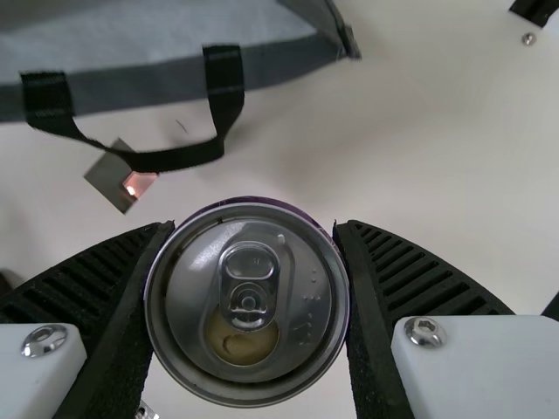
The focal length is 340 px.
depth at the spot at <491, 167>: 344 millimeters
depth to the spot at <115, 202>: 377 millimeters
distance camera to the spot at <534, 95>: 352 millimeters
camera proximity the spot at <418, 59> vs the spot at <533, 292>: the spot at <533, 292>
